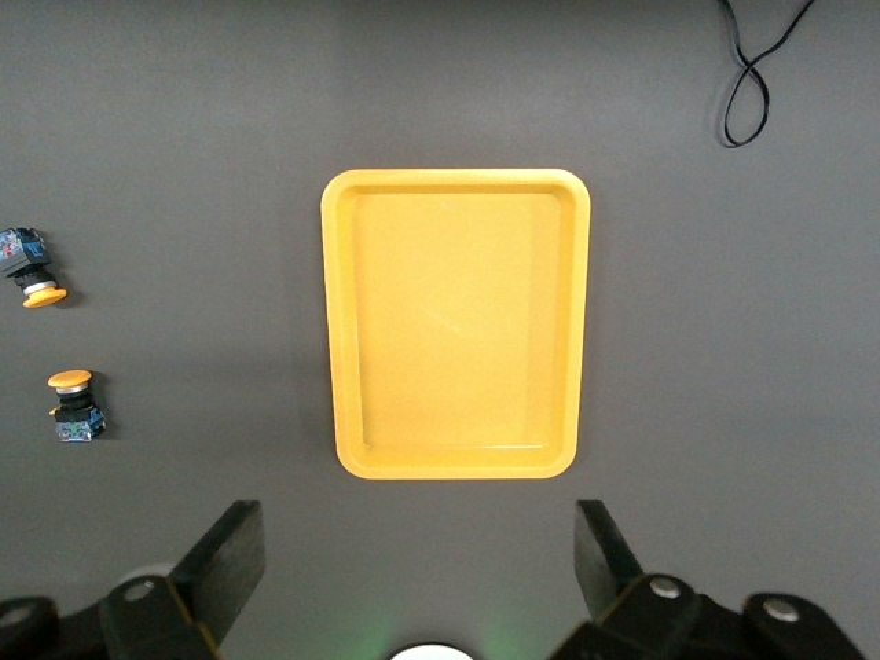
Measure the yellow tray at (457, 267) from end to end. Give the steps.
Real size: about 32.9 cm
Opposite edges: (455, 171), (455, 477)
Size in pixels = 477 - 171 = 306 px
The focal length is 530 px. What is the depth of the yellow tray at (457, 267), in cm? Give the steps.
Distance = focal length * real size / size in pixels = 530 * 32.9 / 306 = 57.0 cm
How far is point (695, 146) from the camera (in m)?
0.53
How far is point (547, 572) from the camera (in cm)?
65.3
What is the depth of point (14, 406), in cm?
61.1
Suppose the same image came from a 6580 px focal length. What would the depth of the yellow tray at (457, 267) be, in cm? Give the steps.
Distance = focal length * real size / size in pixels = 6580 * 32.9 / 306 = 707.5 cm
